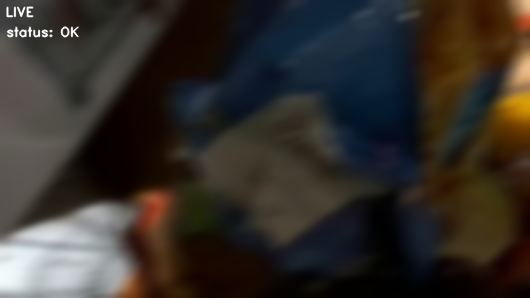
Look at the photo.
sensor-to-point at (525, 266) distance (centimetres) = 22.0
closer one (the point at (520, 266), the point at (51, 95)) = point at (51, 95)
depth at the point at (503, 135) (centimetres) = 27.7
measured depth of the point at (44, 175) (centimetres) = 12.8
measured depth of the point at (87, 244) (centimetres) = 33.9
